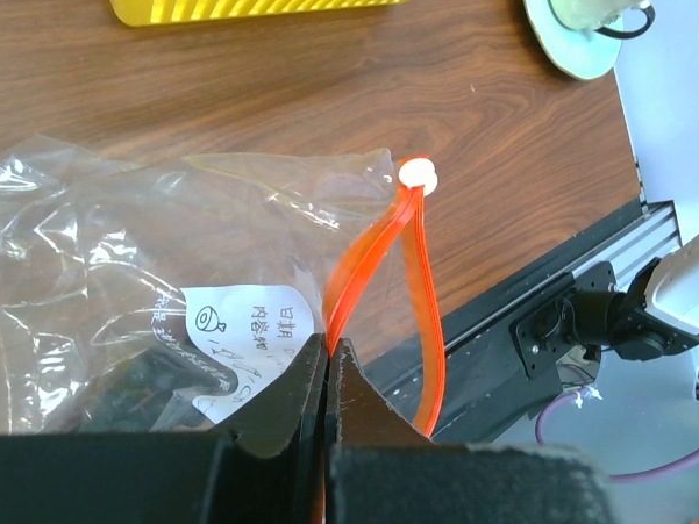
Report the depth value at the point at (519, 439).

0.497 m.

Tell me the distance between the camera and the point at (170, 150).

0.328 m.

What's the depth of the point at (332, 145) in this frame?

0.394 m.

What's the camera's distance to the point at (673, 234)?

0.681 m.

Now find how far the point at (550, 121) is from the point at (332, 145).

0.306 m.

What's the depth of the point at (295, 98) in this frame?

0.378 m.

Estimate the camera's range to the point at (522, 310).

0.506 m.

